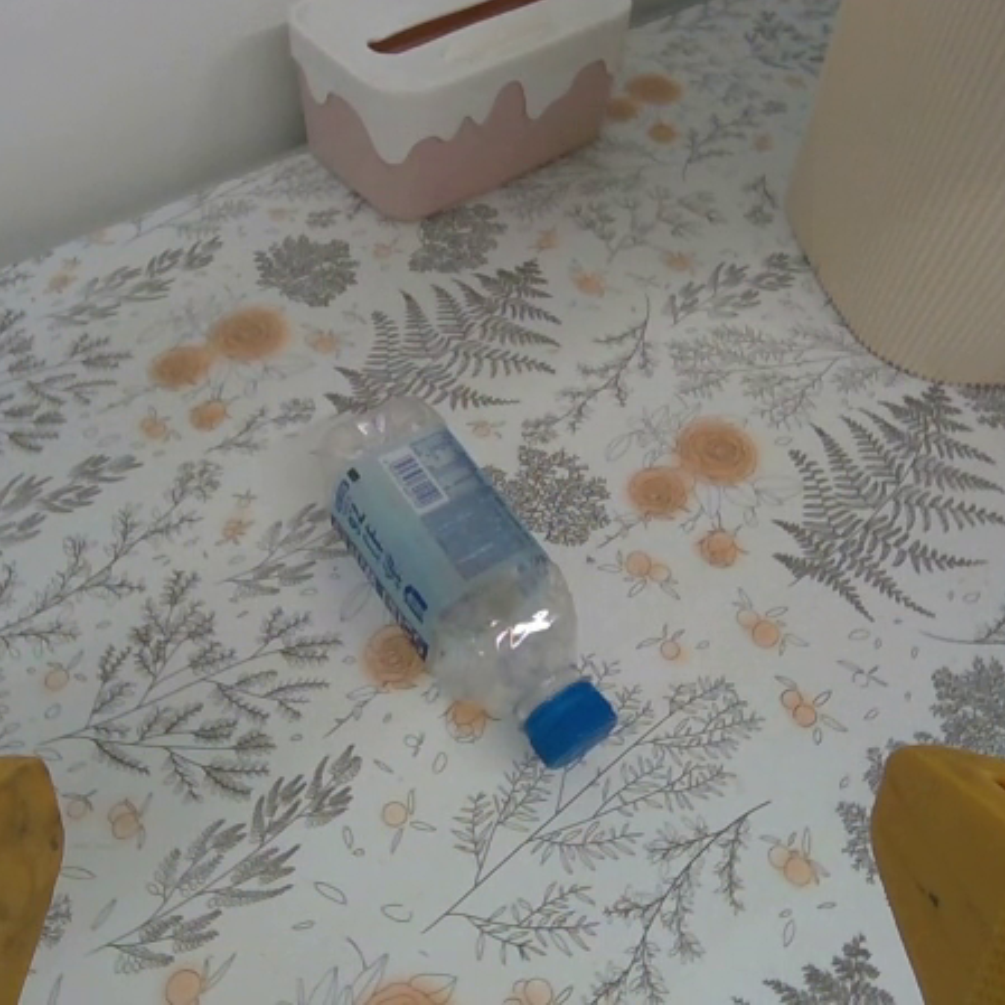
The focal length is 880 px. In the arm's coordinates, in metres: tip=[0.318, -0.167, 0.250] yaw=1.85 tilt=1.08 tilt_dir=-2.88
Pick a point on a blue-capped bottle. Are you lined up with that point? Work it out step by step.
Blue-capped bottle: at (446, 565)
Going straight down, the gripper lands: below the image
Offset right in the image ≈ -0.002 m
Offset up in the image ≈ 0.143 m
Image right, in the arm's axes = (cos(yaw), sin(yaw)) = (cos(1.85), sin(1.85)) = (-0.276, 0.961)
Image up, in the arm's axes = (-sin(yaw), cos(yaw)) = (-0.961, -0.276)
Move = offset right × image right + offset up × image up = -0.002 × (-0.276, 0.961) + 0.143 × (-0.961, -0.276) = (-0.137, -0.041) m
New position = tip + move = (0.318, -0.167) + (-0.137, -0.041) = (0.181, -0.208) m
Length of the move = √((-0.137)² + (-0.041)²) = 0.143 m
Lined up (within 0.02 m)? 0.143 ≥ 0.02, so no
